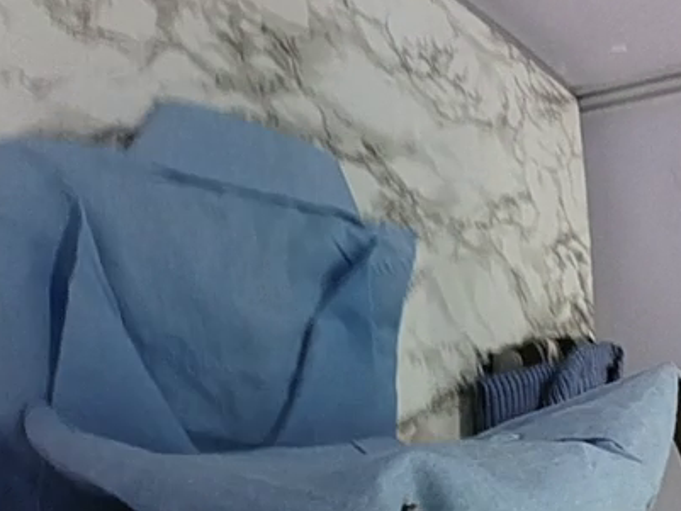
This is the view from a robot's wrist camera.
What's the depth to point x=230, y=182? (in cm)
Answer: 29.9cm or so.
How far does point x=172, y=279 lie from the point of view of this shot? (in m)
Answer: It's roughly 0.268m from the lens.
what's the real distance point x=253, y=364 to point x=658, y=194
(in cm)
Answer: Around 64.3cm.
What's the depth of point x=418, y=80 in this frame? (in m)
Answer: Point x=418, y=80 sits about 0.460m away.
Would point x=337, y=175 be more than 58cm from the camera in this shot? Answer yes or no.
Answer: No.
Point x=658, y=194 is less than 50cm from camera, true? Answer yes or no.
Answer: No.
